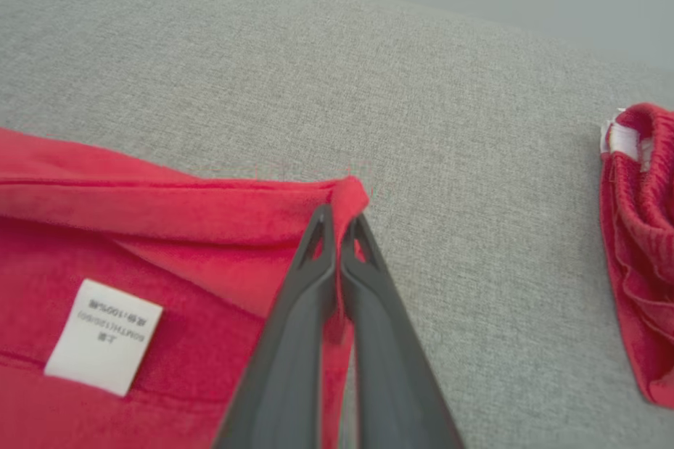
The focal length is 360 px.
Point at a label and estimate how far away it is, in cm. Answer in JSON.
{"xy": [101, 348], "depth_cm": 11.2}
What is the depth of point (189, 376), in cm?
11.8
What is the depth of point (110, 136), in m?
0.174
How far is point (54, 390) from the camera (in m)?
0.112
